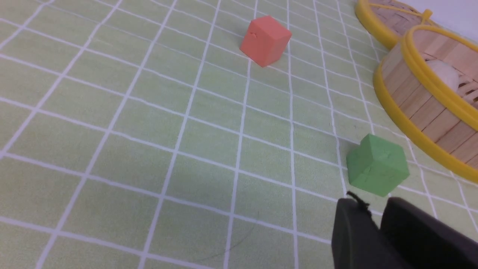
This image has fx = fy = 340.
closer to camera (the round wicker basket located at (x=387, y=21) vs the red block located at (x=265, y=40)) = red block
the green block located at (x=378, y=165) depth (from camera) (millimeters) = 277
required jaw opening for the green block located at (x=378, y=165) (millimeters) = 53
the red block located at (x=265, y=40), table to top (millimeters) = 36
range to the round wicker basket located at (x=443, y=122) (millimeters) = 355
